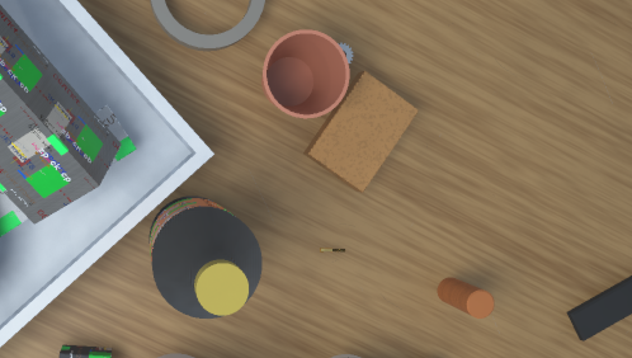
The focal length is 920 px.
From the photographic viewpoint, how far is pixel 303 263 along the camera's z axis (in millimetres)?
832

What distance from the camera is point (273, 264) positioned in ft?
2.71

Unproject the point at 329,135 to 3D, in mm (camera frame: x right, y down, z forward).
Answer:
(11, -38, 805)

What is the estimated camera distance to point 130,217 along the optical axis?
728 mm

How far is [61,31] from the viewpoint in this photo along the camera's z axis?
2.569 feet

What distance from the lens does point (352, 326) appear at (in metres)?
0.84

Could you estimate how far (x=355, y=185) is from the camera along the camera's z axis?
0.81 meters

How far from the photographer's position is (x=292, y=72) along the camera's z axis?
2.693 ft

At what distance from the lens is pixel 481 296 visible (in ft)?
2.56

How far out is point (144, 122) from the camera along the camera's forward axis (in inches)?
31.44
